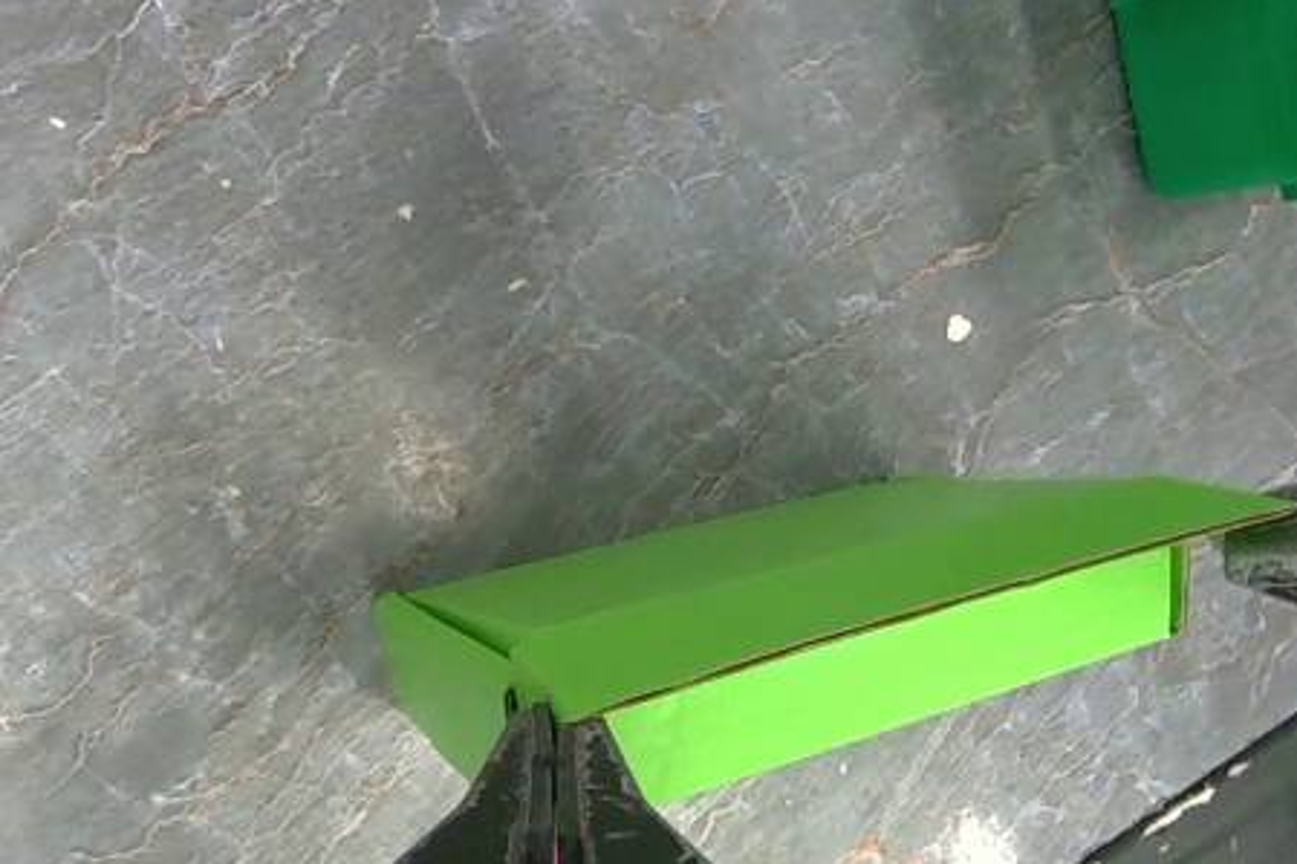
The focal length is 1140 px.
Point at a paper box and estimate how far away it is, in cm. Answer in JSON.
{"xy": [749, 642], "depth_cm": 15.0}
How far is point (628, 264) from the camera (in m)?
0.24
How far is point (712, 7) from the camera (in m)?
0.24
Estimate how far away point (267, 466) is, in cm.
21.7
